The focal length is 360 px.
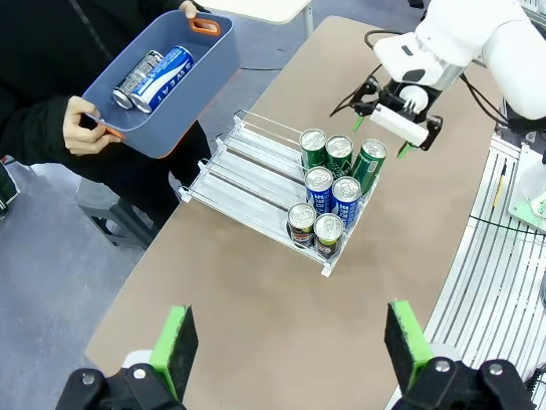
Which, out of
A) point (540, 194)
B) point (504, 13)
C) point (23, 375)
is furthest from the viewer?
point (23, 375)

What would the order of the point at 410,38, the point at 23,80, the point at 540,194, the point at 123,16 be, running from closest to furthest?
the point at 410,38 < the point at 23,80 < the point at 123,16 < the point at 540,194

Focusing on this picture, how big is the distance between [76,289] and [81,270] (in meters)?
0.109

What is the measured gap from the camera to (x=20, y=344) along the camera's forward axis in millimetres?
1590

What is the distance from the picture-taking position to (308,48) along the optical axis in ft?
3.250

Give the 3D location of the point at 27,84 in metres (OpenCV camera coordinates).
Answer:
(-0.473, -0.224, 0.551)

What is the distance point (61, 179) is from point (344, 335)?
2.093 m

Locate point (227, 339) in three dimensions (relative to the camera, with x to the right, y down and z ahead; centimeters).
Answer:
(-9.2, 26.4, 67.7)

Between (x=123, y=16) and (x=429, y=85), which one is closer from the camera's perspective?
(x=429, y=85)

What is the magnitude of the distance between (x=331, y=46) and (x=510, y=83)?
27.85 inches

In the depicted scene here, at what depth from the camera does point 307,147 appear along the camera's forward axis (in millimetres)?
677

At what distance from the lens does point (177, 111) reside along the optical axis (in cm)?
58.6

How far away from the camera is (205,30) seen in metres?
0.647

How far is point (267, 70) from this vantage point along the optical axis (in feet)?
7.294

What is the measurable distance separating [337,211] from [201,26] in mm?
453

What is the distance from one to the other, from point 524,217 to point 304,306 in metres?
0.647

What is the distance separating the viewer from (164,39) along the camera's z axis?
0.668 metres

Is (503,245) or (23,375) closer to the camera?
(503,245)

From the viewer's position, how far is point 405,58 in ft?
1.344

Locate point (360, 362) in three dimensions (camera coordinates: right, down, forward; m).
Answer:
(0.163, 0.299, 0.626)

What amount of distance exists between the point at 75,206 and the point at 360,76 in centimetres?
178.9

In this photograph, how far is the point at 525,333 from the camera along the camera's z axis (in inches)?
27.46

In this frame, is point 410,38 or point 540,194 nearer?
point 410,38
